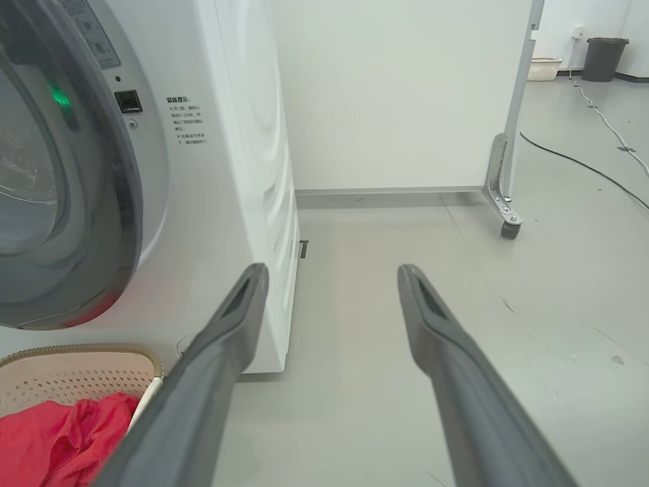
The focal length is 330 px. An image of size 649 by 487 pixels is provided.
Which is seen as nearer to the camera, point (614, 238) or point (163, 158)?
point (163, 158)

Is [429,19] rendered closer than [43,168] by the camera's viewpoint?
No

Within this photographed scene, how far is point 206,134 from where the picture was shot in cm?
32.8

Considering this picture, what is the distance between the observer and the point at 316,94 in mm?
847

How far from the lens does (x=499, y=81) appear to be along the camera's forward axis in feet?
2.72

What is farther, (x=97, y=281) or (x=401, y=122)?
(x=401, y=122)

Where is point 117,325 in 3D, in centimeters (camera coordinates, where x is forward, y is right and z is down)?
(46.9, -30.4, 11.9)

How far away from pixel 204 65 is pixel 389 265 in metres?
0.64

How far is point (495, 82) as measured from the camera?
831 mm

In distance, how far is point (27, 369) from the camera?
46.6 centimetres

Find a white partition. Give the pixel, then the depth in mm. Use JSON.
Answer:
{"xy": [401, 87], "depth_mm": 839}

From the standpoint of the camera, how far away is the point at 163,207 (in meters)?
0.38

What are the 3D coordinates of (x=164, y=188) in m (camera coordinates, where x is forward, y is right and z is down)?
(0.371, -0.179, -0.062)

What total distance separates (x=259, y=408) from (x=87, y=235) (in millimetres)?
368

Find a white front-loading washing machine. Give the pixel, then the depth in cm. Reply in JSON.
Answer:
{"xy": [225, 168], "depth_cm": 34.8}

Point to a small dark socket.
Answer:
(128, 102)

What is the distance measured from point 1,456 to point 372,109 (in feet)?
3.11

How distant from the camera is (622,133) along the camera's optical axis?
1571 mm

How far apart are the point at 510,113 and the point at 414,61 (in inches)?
11.41

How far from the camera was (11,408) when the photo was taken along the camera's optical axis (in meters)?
0.45
